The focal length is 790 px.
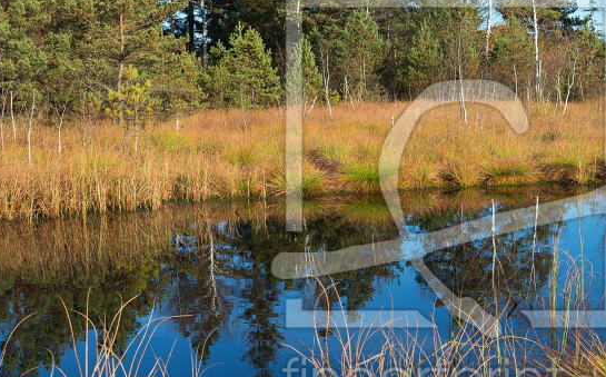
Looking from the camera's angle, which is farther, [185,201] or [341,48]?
[341,48]

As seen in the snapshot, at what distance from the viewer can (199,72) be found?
21.9 metres

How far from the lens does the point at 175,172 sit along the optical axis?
501 inches

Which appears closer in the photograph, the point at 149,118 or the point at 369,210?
the point at 369,210

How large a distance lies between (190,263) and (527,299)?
3.85 meters

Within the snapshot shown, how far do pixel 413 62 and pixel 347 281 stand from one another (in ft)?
51.9

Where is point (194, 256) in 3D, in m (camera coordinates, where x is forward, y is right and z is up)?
(8.98, -1.15, -0.75)

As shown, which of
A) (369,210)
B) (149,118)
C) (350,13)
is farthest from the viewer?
(350,13)

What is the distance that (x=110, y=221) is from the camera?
11.2m

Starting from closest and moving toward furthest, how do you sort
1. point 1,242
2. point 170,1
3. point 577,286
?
1. point 577,286
2. point 1,242
3. point 170,1

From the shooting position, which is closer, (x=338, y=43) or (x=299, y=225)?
(x=299, y=225)

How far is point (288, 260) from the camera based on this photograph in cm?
867

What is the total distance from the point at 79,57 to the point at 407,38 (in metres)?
11.0

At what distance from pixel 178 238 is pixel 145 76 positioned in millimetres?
9233

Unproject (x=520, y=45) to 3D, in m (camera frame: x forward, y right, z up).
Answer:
(20.99, 5.97, 3.97)

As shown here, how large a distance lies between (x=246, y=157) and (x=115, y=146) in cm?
234

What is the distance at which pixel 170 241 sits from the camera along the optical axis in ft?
32.3

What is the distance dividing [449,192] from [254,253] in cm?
488

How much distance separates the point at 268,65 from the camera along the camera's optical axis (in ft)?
72.6

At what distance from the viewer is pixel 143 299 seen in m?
7.19

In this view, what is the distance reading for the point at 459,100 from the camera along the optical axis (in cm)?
2088

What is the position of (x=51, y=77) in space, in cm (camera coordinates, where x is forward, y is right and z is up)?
(1766, -508, 231)

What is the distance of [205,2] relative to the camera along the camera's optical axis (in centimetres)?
2914
